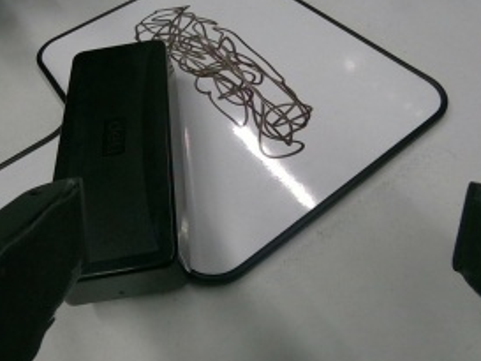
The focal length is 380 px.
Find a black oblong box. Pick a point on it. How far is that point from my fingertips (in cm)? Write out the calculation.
Where the fingertips would meet: pixel (260, 184), depth ≈ 11.2 cm
Black oblong box: pixel (115, 139), depth ≈ 16.2 cm
Ahead = object depth - fingertip depth = 16.2 - 11.2 = 5.0 cm
Right of the fingertips ≈ -5.7 cm
Down from the fingertips ≈ -1.6 cm
Total distance = √(ahead² + right² + down²) = √(5.0² + (-5.7)² + (-1.6)²) = 7.7 cm
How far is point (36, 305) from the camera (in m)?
0.068
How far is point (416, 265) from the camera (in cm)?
15.1
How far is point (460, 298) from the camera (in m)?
0.143
